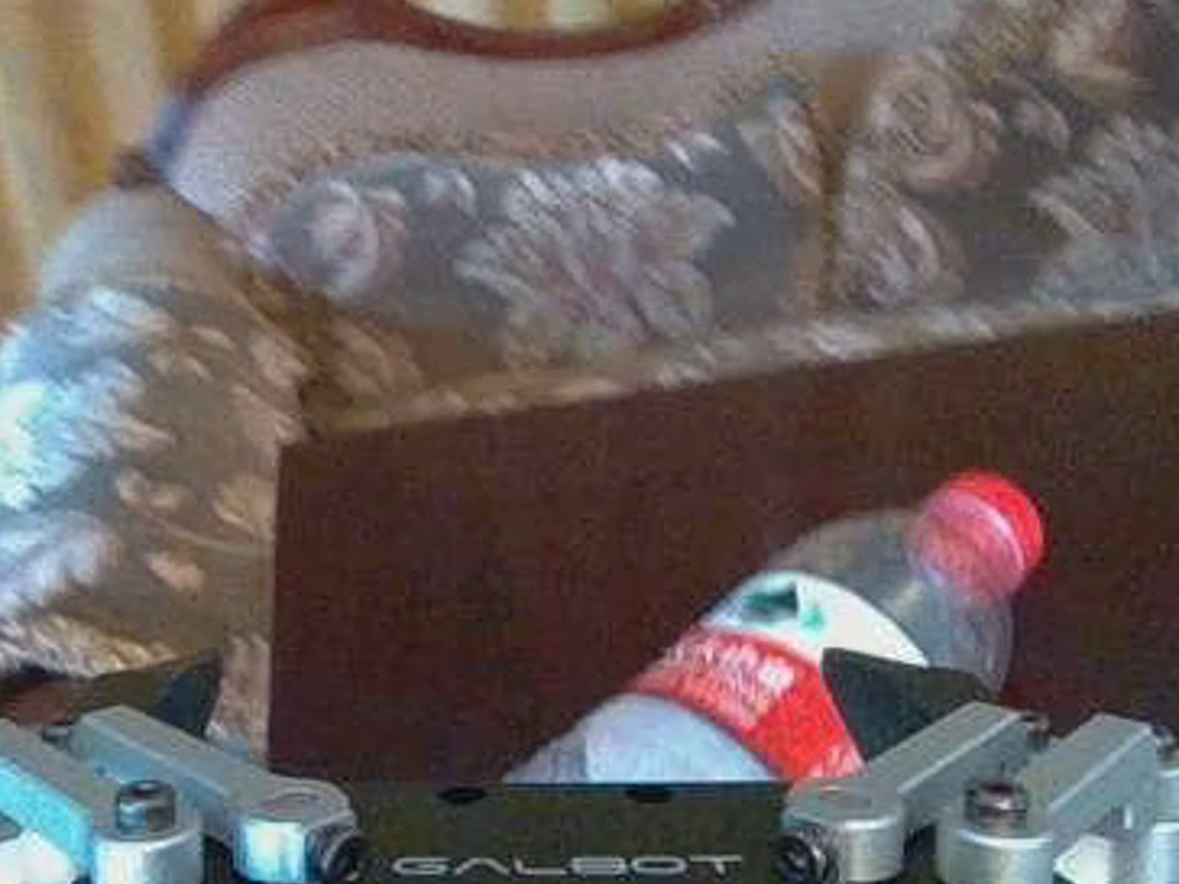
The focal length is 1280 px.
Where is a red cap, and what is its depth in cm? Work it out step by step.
Pixel: (979, 532)
Edges: (934, 495), (1029, 569)
Size in the image = sqrt((1029 - 934)^2 + (569 - 495)^2) = 120 px
Real size ≈ 3.1 cm
Distance from the camera = focal length * real size / size in the image = 1280 * 3.1 / 120 = 33.1 cm
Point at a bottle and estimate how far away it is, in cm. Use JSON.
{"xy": [733, 704], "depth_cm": 27.6}
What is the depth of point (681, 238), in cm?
145.6
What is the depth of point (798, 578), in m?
0.31
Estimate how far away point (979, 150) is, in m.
1.44
